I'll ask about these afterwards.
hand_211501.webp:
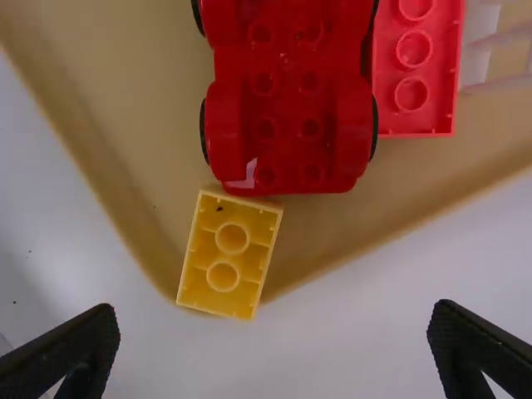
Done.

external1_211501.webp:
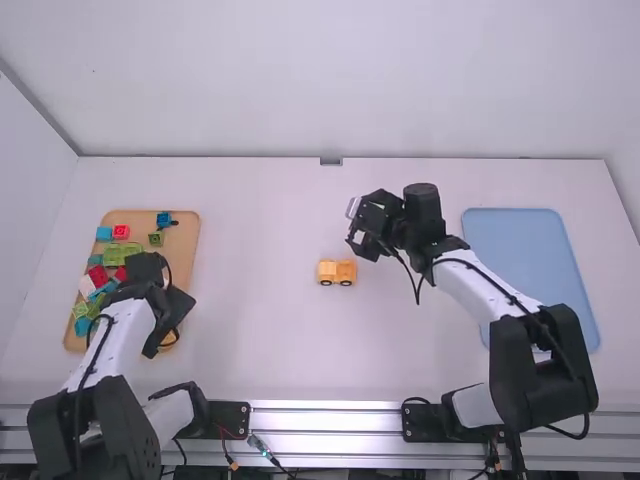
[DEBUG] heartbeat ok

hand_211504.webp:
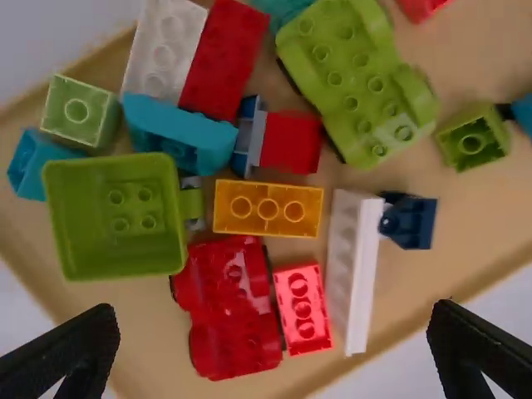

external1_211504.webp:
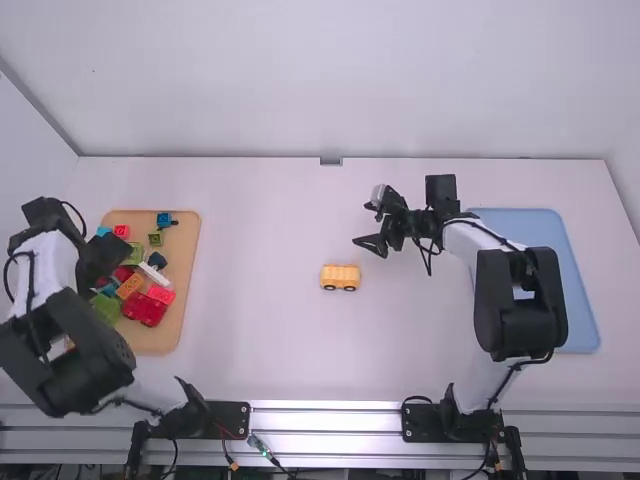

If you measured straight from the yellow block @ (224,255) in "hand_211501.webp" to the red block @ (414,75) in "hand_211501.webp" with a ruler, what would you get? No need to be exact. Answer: about 10 cm
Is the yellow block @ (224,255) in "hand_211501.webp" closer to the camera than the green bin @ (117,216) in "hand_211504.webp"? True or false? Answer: true
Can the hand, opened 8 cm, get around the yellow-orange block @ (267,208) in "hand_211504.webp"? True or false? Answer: true
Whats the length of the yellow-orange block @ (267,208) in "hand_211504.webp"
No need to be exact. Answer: about 6 cm
